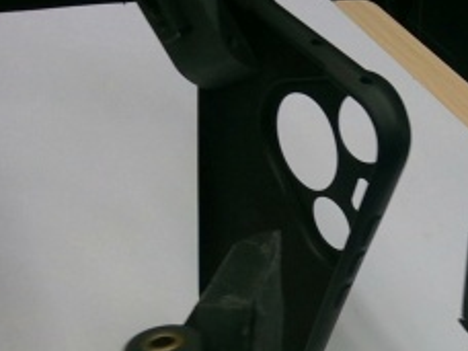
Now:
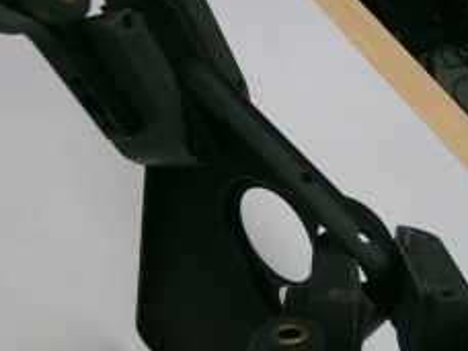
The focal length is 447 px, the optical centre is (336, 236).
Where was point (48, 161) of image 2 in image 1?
[144, 190]
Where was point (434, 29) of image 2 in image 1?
out of view
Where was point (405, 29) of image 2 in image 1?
out of view
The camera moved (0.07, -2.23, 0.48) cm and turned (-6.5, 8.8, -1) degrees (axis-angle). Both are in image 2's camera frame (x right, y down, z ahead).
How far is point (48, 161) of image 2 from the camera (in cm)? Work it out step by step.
Match in image 1: (144, 190)
Lens distortion: small
With the camera's turn undone = (144, 190) rotated by (6.5, -8.8, 1) degrees = (53, 127)
Parallax in y = 127 - 161 = -34 px
Pixels from centre = 127 - 236 = -109 px
Depth = (focal length · move down - pixels from centre · move ahead) / parallax = (447 · (-2.23) - (-109) · 0.48) / (-34) = (-996.81 - (-52.32)) / (-34) = -944.49 / (-34) = 27.8 cm
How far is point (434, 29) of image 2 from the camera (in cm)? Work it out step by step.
Match in image 1: out of view, so can't triangulate
Depth by eye ≈ 164.8 cm
